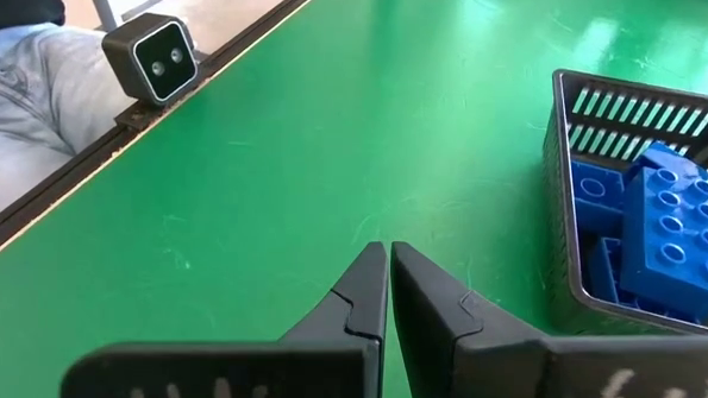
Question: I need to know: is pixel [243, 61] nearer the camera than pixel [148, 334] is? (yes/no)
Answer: No.

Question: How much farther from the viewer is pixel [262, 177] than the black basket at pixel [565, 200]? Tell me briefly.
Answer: Pixel [262, 177] is farther by 70 millimetres.

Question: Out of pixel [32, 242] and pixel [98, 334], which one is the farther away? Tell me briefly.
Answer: Pixel [32, 242] lies farther out.

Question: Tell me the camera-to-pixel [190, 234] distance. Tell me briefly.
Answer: It's 210 millimetres away.

